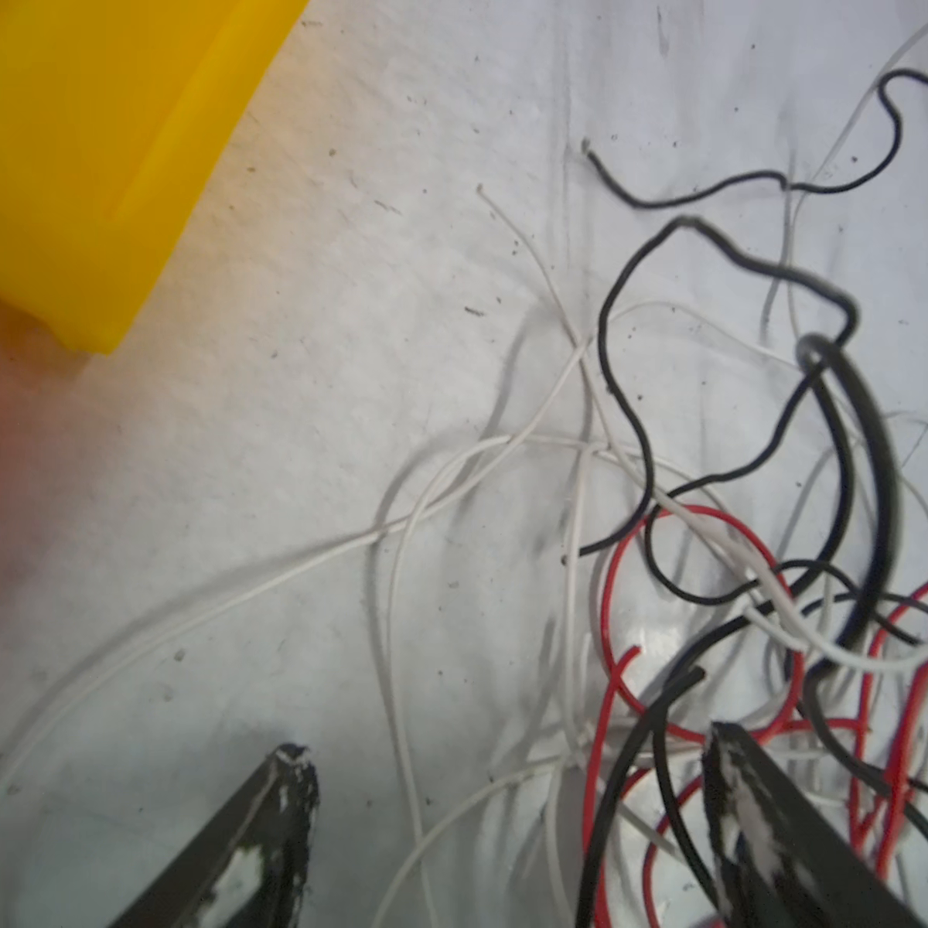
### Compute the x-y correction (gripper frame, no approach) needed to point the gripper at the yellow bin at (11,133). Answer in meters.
Shift 0.056 m to the left and 0.093 m up.

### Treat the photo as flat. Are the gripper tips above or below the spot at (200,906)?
In the photo, the gripper tips are above the spot at (200,906).

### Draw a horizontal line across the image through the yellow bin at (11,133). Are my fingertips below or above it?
In the image, the fingertips are below the yellow bin at (11,133).

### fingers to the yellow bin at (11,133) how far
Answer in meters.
Around 0.110 m to the yellow bin at (11,133).

